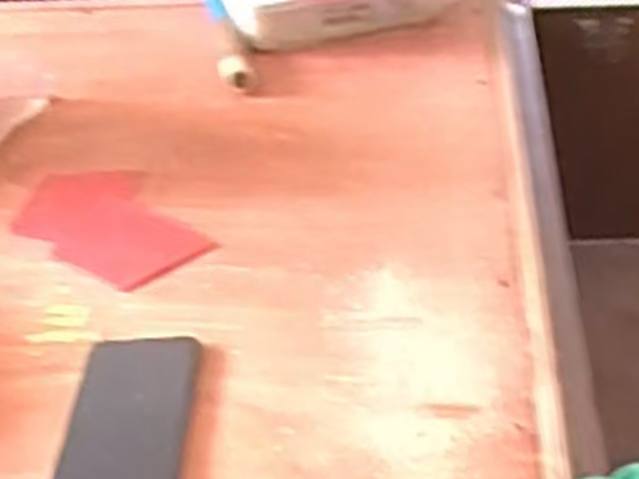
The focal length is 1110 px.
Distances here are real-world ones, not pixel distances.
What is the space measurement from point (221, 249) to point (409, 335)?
0.172 metres

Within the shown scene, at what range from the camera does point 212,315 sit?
76.3cm

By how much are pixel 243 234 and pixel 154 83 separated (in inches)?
9.70

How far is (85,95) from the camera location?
1.049 metres

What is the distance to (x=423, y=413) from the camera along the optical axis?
664mm

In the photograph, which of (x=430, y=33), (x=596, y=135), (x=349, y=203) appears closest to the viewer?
(x=349, y=203)

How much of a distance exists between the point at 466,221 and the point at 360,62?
11.35 inches

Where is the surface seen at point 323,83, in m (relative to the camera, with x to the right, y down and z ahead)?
(0.005, -0.139, 1.022)

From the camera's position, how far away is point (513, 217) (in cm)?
81.9

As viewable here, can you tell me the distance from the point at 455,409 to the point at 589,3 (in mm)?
597

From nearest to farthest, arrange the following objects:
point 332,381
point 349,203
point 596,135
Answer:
point 332,381
point 349,203
point 596,135

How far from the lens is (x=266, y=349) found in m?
0.731

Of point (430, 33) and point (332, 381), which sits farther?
point (430, 33)

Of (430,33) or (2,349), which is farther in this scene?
(430,33)

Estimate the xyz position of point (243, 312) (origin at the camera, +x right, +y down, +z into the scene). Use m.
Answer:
(-0.051, 0.051, 0.769)

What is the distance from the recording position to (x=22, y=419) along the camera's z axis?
2.288 ft

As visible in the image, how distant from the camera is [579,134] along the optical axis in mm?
1231

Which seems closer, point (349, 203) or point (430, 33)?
point (349, 203)

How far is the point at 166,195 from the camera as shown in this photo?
892 mm

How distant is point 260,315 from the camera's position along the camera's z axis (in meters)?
0.764

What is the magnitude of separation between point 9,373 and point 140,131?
0.301 m

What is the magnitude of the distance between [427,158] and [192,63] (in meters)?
0.255

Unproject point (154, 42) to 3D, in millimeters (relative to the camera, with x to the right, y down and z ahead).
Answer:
(-155, -187, 1101)
